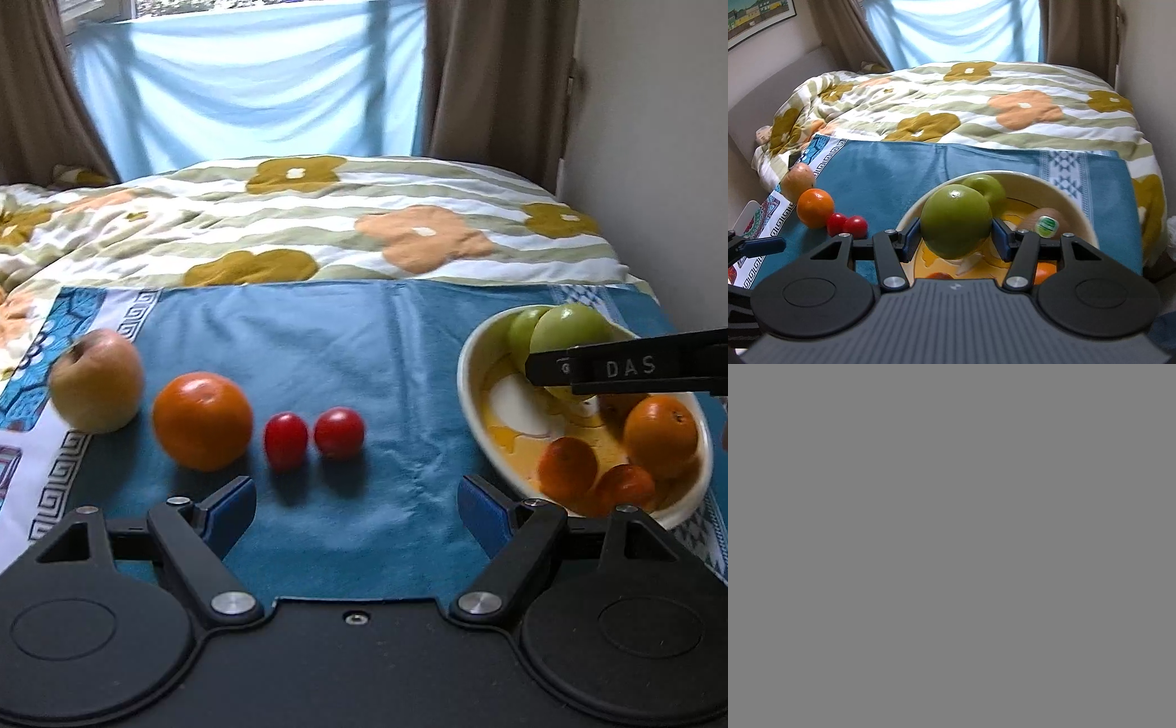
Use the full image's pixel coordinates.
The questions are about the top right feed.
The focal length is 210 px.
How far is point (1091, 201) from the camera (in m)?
0.22
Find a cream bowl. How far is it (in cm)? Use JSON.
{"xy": [1062, 205], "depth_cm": 20.0}
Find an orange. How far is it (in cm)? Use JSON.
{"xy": [1044, 271], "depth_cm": 12.6}
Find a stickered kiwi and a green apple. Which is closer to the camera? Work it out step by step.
Stickered kiwi: pixel (1047, 221), depth ≈ 17.5 cm
Green apple: pixel (956, 221), depth ≈ 11.9 cm
Comparison: 11.9 < 17.5
Closer to the camera: green apple
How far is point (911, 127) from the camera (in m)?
0.78
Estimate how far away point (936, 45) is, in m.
1.38
